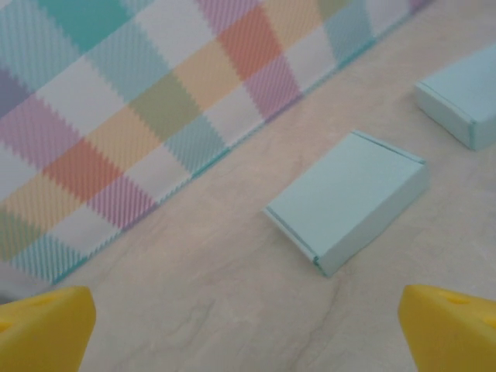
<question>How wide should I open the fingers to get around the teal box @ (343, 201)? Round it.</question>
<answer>11cm</answer>
